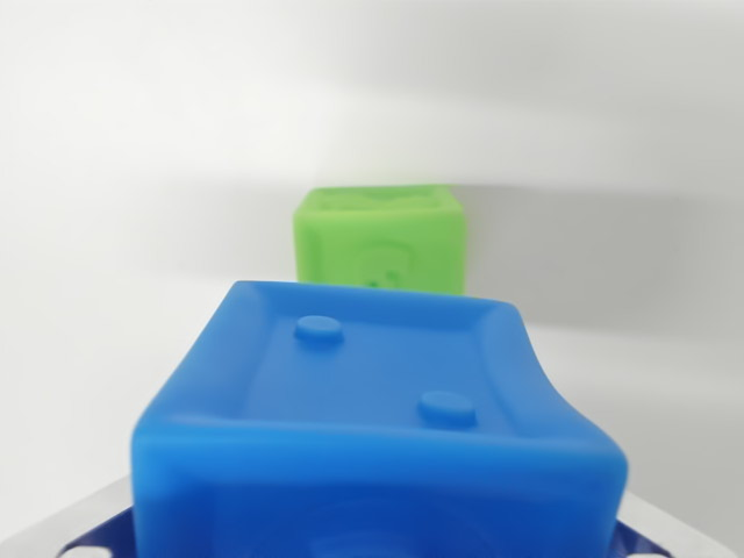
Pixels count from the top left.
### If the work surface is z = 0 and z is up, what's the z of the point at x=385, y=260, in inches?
2.0

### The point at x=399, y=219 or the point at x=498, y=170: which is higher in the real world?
point at x=399, y=219

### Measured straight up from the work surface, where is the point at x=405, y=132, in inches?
0.0

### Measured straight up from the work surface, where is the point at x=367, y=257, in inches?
2.0

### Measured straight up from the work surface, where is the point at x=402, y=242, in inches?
2.0

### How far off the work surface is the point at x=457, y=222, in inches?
2.0

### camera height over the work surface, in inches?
9.1

